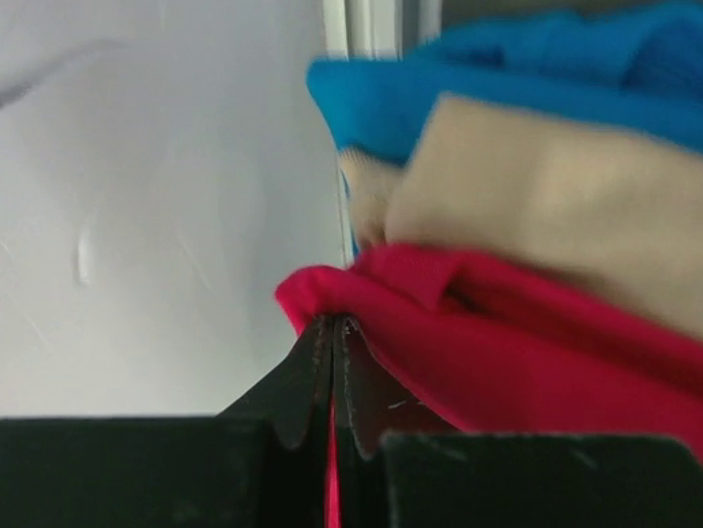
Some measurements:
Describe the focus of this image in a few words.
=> Soft and somewhat blurry
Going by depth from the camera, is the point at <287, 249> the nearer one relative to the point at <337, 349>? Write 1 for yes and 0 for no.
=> 0
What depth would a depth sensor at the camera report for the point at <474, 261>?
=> That's 10.5 centimetres.
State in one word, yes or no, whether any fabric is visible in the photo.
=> Yes
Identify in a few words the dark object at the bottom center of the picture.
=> Black gripper jaws
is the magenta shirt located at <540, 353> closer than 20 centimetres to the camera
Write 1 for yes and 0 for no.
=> 1
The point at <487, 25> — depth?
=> About 11.8 centimetres.
